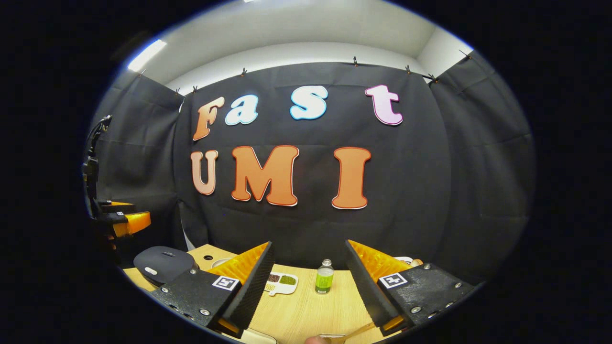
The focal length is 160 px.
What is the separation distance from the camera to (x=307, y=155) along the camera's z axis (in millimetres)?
659

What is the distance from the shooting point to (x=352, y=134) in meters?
0.634

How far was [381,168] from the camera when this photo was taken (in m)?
0.607

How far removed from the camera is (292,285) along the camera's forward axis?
0.448 m

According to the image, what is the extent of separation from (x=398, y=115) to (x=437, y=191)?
18.30 inches

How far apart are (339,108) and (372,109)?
0.532 feet

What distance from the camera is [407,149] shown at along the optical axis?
1.931 ft

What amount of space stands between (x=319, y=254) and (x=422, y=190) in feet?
1.946

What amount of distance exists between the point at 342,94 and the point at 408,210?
2.295 ft

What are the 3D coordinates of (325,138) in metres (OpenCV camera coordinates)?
(0.082, -0.185, 0.651)

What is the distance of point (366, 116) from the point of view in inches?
24.68

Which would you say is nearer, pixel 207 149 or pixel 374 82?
pixel 374 82

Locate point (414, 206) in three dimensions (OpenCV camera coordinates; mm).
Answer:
(491, 159, 565)

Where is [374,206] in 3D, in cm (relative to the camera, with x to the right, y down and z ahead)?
(28.9, 15.2, 60.4)

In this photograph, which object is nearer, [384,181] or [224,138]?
[384,181]

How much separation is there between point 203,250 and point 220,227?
21.3 cm

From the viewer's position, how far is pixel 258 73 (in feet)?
2.281

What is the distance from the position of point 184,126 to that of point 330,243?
1.194 meters

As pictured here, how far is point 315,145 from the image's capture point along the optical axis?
65.6 cm

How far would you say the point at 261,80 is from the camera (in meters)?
0.692
